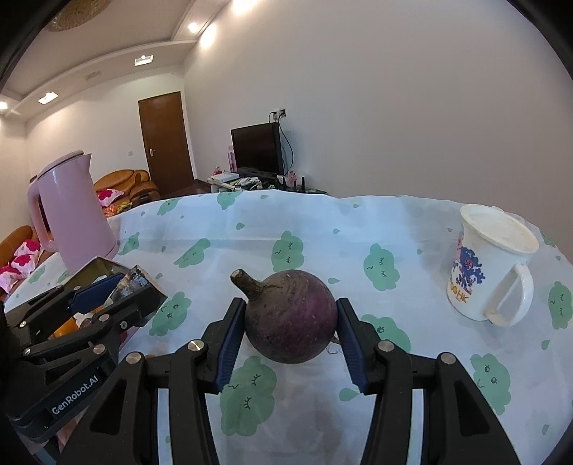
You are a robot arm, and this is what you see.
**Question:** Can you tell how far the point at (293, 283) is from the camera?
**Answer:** 10.2 cm.

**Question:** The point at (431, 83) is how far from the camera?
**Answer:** 67.3 cm.

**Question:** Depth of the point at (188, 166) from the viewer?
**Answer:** 384.5 cm.

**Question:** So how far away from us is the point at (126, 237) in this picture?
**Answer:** 37.0 cm.

